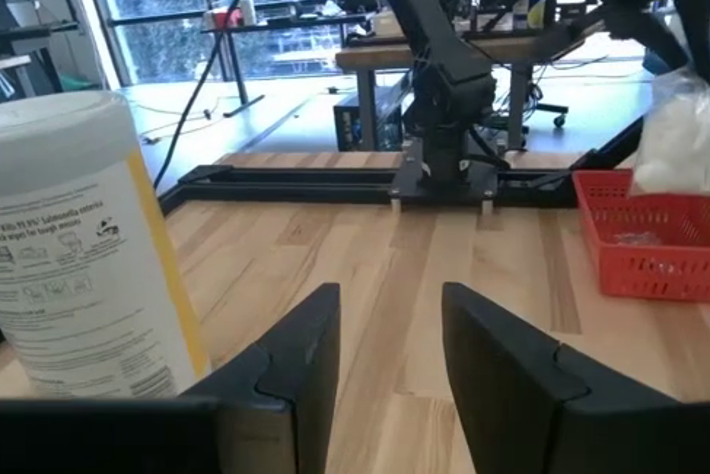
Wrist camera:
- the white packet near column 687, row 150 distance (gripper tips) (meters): 0.329
